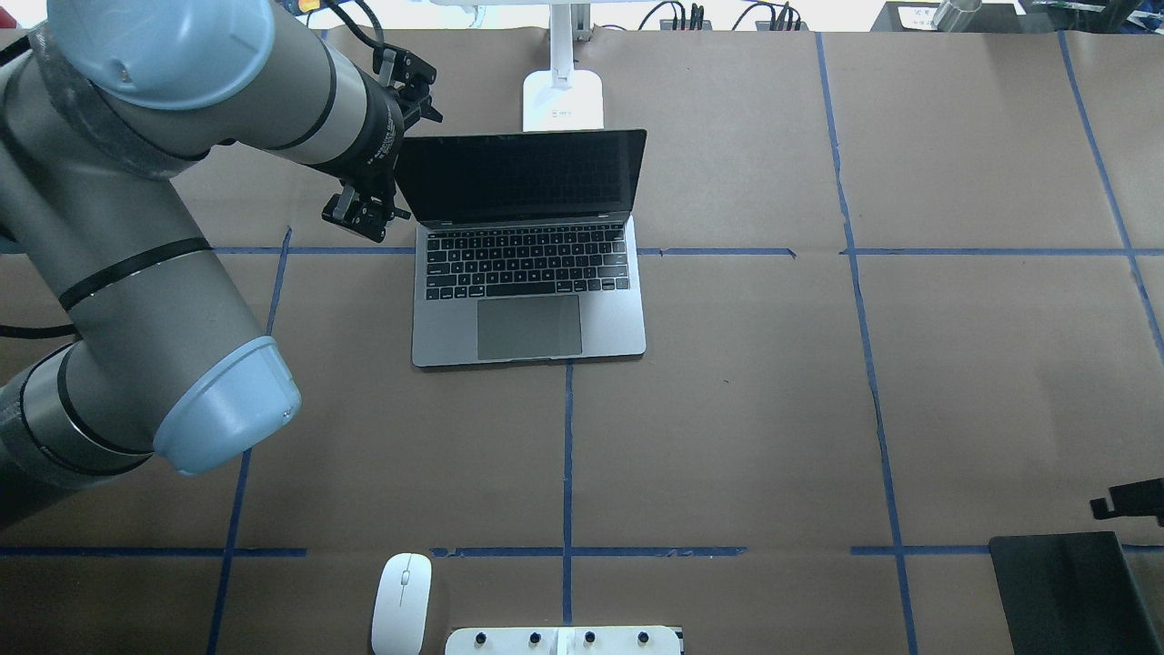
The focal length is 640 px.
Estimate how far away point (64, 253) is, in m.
0.303
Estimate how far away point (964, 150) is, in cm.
96.8
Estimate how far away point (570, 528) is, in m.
0.768
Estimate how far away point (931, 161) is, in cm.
95.6
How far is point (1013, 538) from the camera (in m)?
0.764
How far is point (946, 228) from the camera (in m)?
0.914
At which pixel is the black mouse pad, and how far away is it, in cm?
(1068, 592), 74.4 cm
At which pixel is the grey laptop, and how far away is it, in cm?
(522, 245), 89.3 cm
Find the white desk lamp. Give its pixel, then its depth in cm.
(564, 96), 96.8 cm
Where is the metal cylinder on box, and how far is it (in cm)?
(950, 15), 107.7 cm
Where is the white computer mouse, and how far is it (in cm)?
(401, 607), 71.0 cm
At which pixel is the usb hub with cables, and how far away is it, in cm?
(696, 21), 112.4 cm
